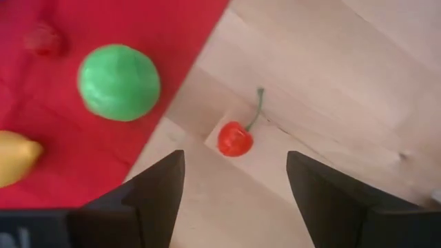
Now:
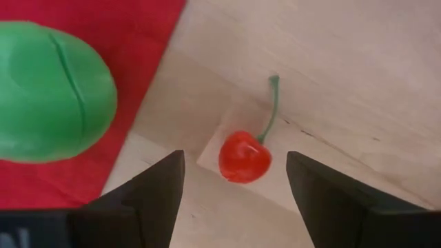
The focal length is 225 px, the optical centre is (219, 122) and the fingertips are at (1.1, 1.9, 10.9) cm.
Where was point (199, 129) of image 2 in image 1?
[207, 119]
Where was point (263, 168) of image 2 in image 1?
[246, 148]
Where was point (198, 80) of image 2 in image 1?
[210, 87]
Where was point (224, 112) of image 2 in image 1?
[225, 109]
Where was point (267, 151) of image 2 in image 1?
[250, 136]
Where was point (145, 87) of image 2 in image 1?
[177, 88]
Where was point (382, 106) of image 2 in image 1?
[340, 117]
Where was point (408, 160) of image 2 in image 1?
[363, 160]
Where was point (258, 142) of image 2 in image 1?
[245, 130]
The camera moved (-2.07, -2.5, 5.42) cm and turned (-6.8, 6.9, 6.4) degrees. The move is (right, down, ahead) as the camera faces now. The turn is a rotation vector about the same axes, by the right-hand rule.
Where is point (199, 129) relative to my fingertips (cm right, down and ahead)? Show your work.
Match in image 1: (207, 119)
Lens distortion: small
Corrected for the turn = (207, 119) rotated by (6.8, -6.9, -6.4) degrees = (178, 95)
Disparity in y = 95 - 129 = -34 px
Pixels from centre = 95 - 122 = -27 px
Depth = (focal length × move down - pixels from centre × move ahead) / disparity = (225 × (-2.5) - (-27) × 5.42) / (-34) = (-562.5 - (-146.34)) / (-34) = -416.16 / (-34) = 12.2 cm
Right of the camera = (x - centre x) × depth / focal length = (199 - 219) × 12.2 / 225 = -1.1 cm
Down from the camera = (y - centre y) × depth / focal length = (129 - 122) × 12.2 / 225 = 0.4 cm
From the fingertips = (right, down, depth) - fingertips = (-1.1, 0.4, 12.2) - (1.1, 1.9, 10.9) = (-2.2, -1.5, 1.3) cm
Between the fingers? no
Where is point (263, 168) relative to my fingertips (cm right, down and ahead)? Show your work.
Match in image 1: (246, 148)
Lens distortion: small
Corrected for the turn = (246, 148) rotated by (6.8, -6.9, -6.4) degrees = (220, 119)
Disparity in y = 119 - 168 = -49 px
Pixels from centre = 119 - 122 = -3 px
Depth = (focal length × move down - pixels from centre × move ahead) / disparity = (225 × (-2.5) - (-3) × 5.42) / (-49) = (-562.5 - (-16.26)) / (-49) = -546.24 / (-49) = 11.1 cm
Right of the camera = (x - centre x) × depth / focal length = (263 - 219) × 11.1 / 225 = 2.2 cm
Down from the camera = (y - centre y) × depth / focal length = (168 - 122) × 11.1 / 225 = 2.3 cm
From the fingertips = (right, down, depth) - fingertips = (2.2, 2.3, 11.1) - (1.1, 1.9, 10.9) = (1.1, 0.4, 0.2) cm
Between the fingers? yes
